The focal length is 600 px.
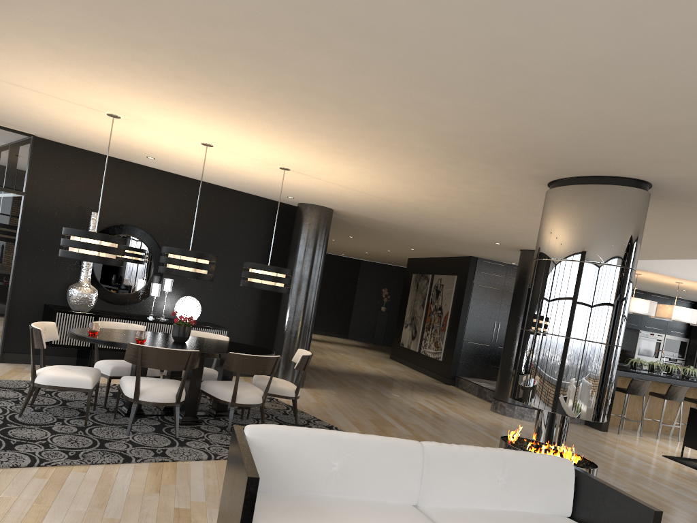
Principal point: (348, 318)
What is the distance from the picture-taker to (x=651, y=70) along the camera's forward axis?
2.67 m

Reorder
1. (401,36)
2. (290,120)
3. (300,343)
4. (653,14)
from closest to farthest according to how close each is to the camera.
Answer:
(653,14) → (401,36) → (290,120) → (300,343)

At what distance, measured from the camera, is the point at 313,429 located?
314cm

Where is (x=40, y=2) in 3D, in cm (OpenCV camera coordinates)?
(-159, -163, 310)

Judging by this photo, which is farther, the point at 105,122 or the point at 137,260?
the point at 137,260

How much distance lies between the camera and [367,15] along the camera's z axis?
8.58 ft

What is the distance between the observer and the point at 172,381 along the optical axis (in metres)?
5.61

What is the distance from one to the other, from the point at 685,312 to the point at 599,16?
9655mm

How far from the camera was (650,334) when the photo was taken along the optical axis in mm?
13755

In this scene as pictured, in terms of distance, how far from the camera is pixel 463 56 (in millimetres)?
2863

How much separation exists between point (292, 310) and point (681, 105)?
21.3ft

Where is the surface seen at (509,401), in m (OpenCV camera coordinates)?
(2.62, 1.34, 9.79)

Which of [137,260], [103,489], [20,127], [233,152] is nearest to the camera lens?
[103,489]

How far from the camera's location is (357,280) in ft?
66.9

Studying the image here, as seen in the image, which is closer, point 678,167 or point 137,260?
point 678,167

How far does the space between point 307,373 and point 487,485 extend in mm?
7563

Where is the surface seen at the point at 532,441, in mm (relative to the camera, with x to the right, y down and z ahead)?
(1588, 1056, 5183)

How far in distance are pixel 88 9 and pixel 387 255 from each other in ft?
44.7

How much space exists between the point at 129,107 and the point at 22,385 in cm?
317

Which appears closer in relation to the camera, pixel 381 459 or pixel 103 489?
pixel 381 459

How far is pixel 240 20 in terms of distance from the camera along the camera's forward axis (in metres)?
2.90

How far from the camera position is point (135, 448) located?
481 cm

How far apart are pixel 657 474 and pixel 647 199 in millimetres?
4222
